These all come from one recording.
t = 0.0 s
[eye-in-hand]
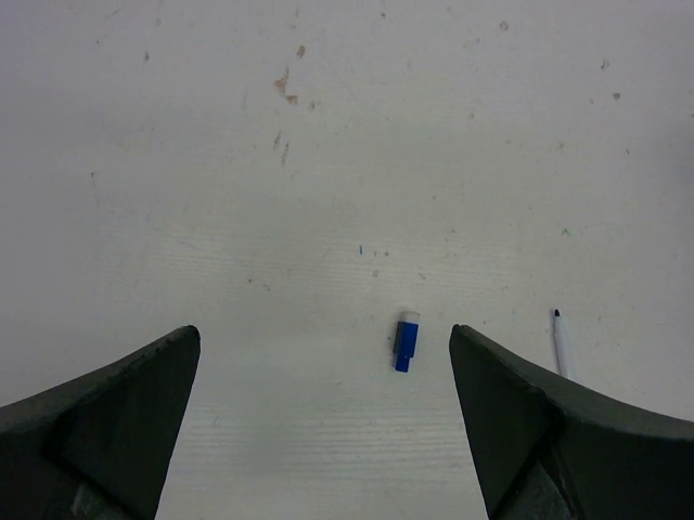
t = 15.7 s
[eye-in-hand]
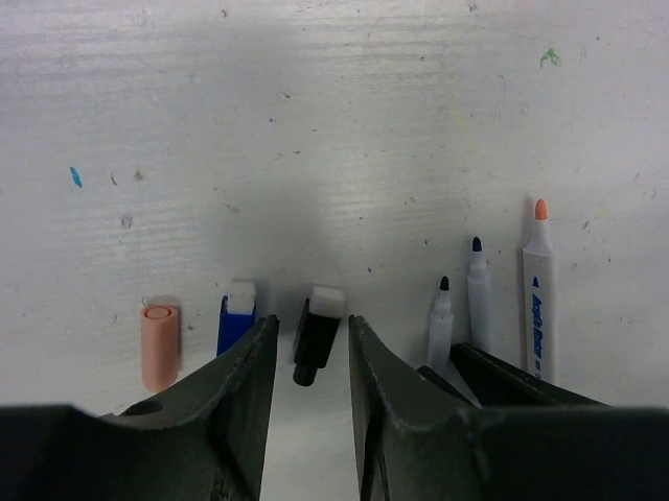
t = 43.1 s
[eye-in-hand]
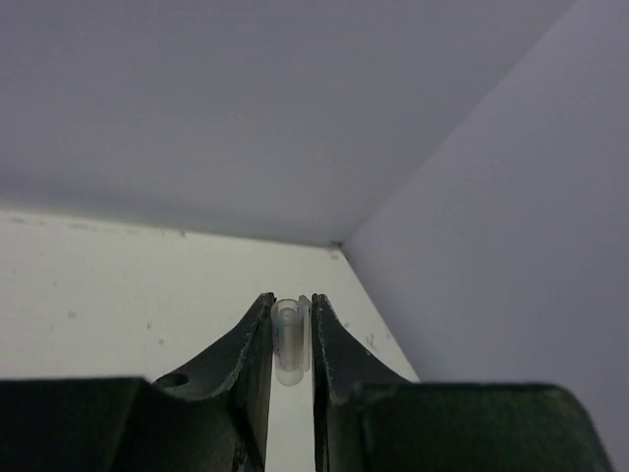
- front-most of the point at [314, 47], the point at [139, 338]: the point at [139, 338]
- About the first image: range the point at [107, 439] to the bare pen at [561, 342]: 29.7 cm
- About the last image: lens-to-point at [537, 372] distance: 71.7 cm
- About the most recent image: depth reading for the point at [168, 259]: 58.0 cm
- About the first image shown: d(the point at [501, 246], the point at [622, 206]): 10.9 cm
